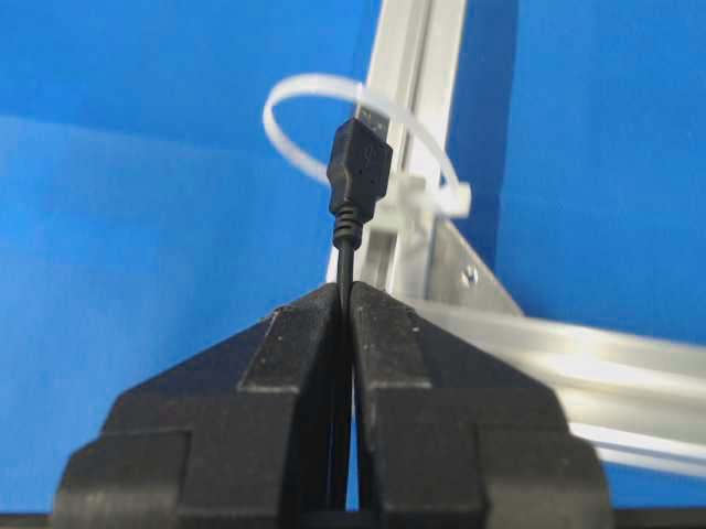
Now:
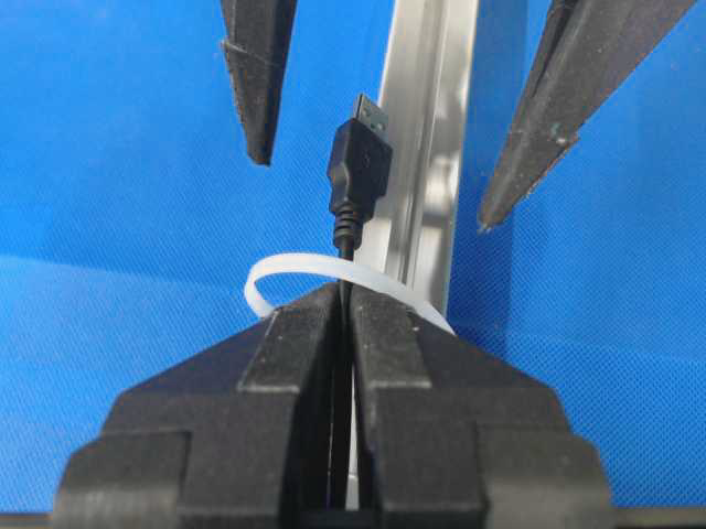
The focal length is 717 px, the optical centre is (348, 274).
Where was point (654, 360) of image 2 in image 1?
[635, 221]
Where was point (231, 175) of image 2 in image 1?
[251, 59]
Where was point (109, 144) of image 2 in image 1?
[140, 32]
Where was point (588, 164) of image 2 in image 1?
[581, 54]
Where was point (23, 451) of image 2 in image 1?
[63, 287]
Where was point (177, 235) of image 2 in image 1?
[201, 109]
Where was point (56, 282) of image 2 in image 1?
[92, 148]
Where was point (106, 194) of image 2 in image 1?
[137, 74]
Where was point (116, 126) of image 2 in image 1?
[146, 16]
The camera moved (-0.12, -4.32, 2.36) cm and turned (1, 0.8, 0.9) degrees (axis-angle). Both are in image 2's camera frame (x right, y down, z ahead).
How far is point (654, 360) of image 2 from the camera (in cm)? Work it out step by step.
In image 1: (635, 221)
Lens distortion: small
Corrected for the turn = (635, 221) rotated by (-1, -0.8, -0.9) degrees = (622, 229)
Parallax in y = 229 - 360 = -131 px
Pixels from centre = 229 - 274 = -45 px
Depth = (focal length * move down - pixels from centre * move ahead) / parallax = (717 * (-4.32) - (-45) * 2.36) / (-131) = (-3097.44 - (-106.2)) / (-131) = -2991.24 / (-131) = 22.8 cm
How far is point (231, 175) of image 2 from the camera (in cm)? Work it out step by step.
In image 1: (251, 59)
Lens distortion: small
Corrected for the turn = (251, 59) rotated by (-1, -0.8, -0.9) degrees = (238, 74)
Parallax in y = 74 - 175 = -101 px
Pixels from centre = 74 - 274 = -200 px
Depth = (focal length * move down - pixels from centre * move ahead) / parallax = (717 * (-4.32) - (-200) * 2.36) / (-101) = (-3097.44 - (-472)) / (-101) = -2625.44 / (-101) = 26.0 cm
